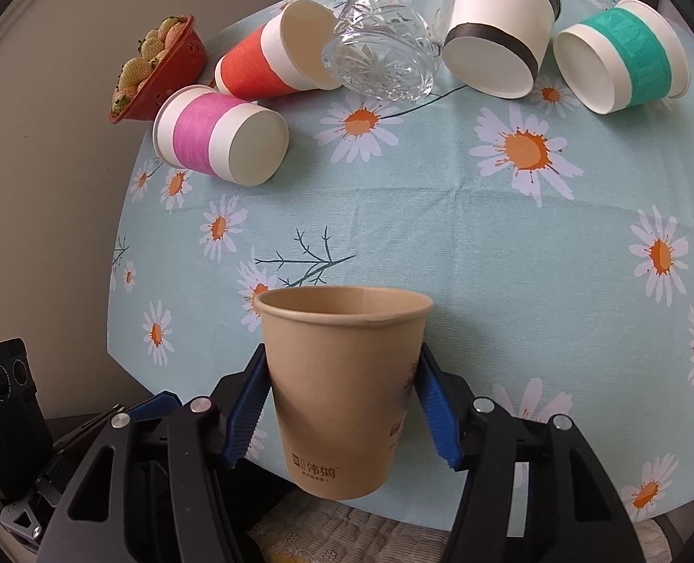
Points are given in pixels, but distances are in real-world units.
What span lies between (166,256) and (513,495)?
0.34m

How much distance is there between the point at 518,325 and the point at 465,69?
5.69 inches

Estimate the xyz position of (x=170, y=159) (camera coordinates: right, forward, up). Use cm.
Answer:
(-13.8, 18.0, 9.6)

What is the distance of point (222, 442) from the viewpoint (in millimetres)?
66

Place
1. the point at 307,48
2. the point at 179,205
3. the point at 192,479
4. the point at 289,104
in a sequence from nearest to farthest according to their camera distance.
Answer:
1. the point at 192,479
2. the point at 307,48
3. the point at 289,104
4. the point at 179,205

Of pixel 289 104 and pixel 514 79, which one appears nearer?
pixel 514 79

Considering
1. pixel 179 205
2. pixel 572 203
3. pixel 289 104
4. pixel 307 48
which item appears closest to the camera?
pixel 572 203

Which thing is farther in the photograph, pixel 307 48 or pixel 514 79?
pixel 307 48

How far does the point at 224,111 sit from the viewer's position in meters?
0.15

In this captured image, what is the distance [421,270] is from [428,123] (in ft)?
0.30

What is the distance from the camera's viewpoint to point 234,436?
7.1 centimetres

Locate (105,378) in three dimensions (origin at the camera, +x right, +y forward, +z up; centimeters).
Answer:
(-60.5, 50.1, -24.8)

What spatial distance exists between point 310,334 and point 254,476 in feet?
1.23

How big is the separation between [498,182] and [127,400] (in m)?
0.88

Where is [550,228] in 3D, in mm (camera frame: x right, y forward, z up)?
(104, 119, 27)

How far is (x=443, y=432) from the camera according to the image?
7.7cm

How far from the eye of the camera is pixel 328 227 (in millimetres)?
171

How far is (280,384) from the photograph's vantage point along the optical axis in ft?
0.31

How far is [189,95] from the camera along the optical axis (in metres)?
0.16

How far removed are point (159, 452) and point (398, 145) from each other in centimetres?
18.6

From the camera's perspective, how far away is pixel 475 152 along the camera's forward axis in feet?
0.45

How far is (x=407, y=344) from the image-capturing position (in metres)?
0.09

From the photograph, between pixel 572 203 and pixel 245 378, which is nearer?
pixel 245 378
